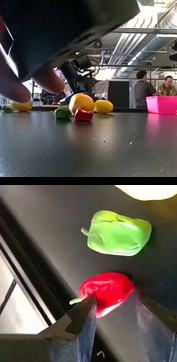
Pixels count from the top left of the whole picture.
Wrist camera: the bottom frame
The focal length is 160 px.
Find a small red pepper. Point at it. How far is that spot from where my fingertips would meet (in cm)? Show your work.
Where the fingertips would meet: at (118, 302), depth ≈ 11.0 cm
Small red pepper: at (107, 289), depth ≈ 10.0 cm
Forward = object depth − fingertip depth = 10.0 − 11.0 = -1.0 cm
Right of the fingertips ≈ -0.8 cm
Down from the fingertips ≈ -1.0 cm
Straight-line distance = √(forward² + right² + down²) = √((-1.0)² + (-0.8)² + (-1.0)²) = 1.6 cm
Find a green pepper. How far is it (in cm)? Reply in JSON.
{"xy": [118, 232], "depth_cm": 8.4}
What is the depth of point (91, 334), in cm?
8.0
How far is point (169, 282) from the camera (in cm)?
9.4
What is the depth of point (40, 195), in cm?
13.9
